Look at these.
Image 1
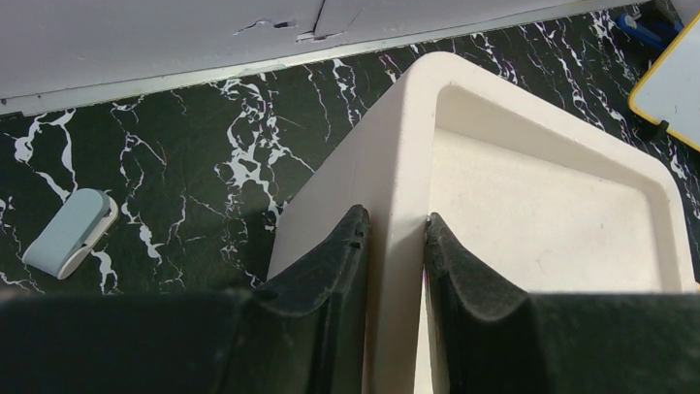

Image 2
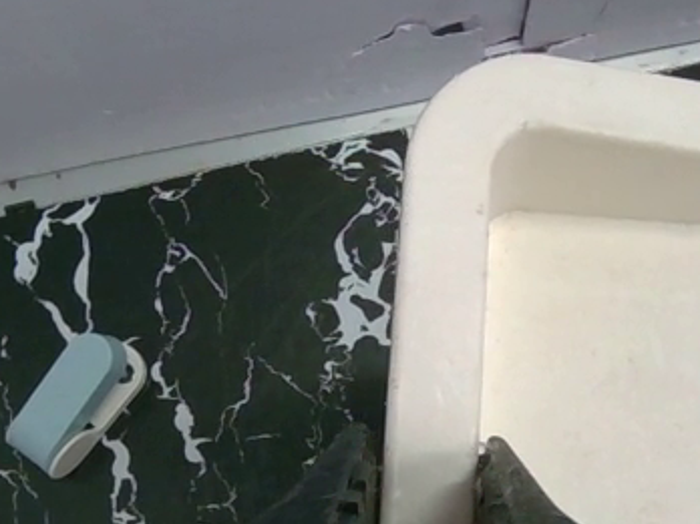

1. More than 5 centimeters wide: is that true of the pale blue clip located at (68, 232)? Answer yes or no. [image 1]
no
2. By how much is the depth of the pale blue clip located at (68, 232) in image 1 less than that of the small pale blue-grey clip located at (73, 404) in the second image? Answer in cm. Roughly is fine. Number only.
8
